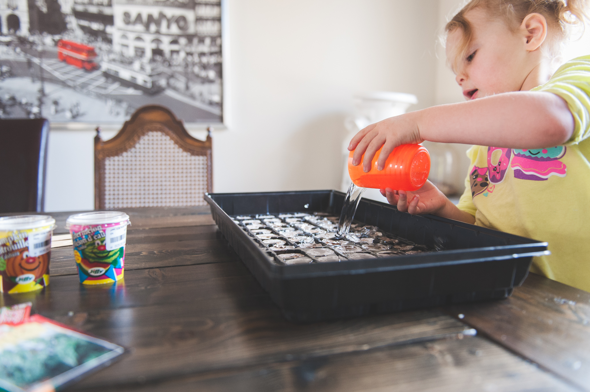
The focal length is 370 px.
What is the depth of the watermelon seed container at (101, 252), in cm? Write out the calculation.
Edges: (97, 211), (97, 284)
True size: about 10.5 cm
Size in pixels = 284 - 211 = 73 px
Distance from the camera = focal length * true size / size in pixels = 370 * 10.5 / 73 = 53.2 cm
